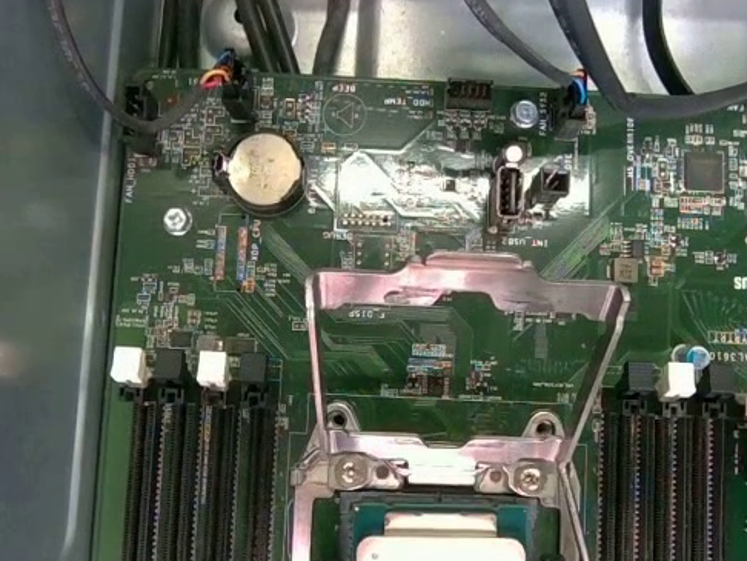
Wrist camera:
**Question:** If the chip near (701, 165) slid sideways at a constant speed, which way, left or right, would get it out of the photo sooner?
**Answer:** Right.

**Question:** Of the two sideways gaps around the chip near (701, 165), is the gap to the left border the smaller one?
**Answer:** No.

